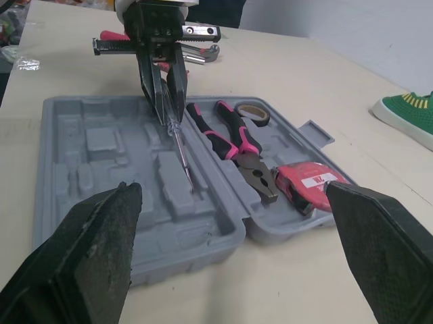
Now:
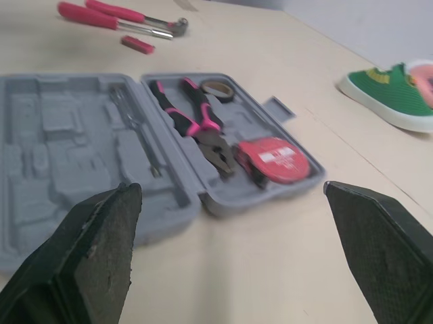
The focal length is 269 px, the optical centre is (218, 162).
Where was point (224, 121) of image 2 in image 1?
[262, 144]
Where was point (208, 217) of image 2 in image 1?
[252, 243]
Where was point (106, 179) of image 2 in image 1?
[149, 201]
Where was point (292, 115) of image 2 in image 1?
[331, 140]
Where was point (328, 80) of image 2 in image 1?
[361, 106]
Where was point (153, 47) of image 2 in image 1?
[188, 72]
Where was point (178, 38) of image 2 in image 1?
[211, 63]
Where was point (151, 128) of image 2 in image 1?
[191, 150]
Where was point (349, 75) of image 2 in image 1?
[384, 100]
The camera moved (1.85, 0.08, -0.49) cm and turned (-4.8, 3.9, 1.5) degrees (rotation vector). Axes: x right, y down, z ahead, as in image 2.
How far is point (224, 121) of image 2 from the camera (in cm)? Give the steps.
In image 1: (262, 144)
Lens distortion: small
With the camera's turn undone = (262, 144) rotated by (4.8, -3.9, -1.5) degrees = (243, 121)
Parallax in x = 243 − 224 = 19 px
Pixels from centre = 243 − 218 = 25 px
Depth = (focal length × move right − pixels from centre × move ahead) ÷ parallax = (269 × 1.85 − 25 × (-0.49)) ÷ 19 = (497.65 − (-12.25)) ÷ 19 = 509.9 ÷ 19 = 26.8 cm
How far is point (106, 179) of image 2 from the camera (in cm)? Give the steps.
In image 1: (149, 201)
Lens distortion: small
With the camera's turn undone = (149, 201) rotated by (4.8, -3.9, -1.5) degrees = (131, 181)
Parallax in x = 131 − 106 = 25 px
Pixels from centre = 131 − 218 = -87 px
Depth = (focal length × move right − pixels from centre × move ahead) ÷ parallax = (269 × 1.85 − (-87) × (-0.49)) ÷ 25 = (497.65 − 42.63) ÷ 25 = 455.02 ÷ 25 = 18.2 cm
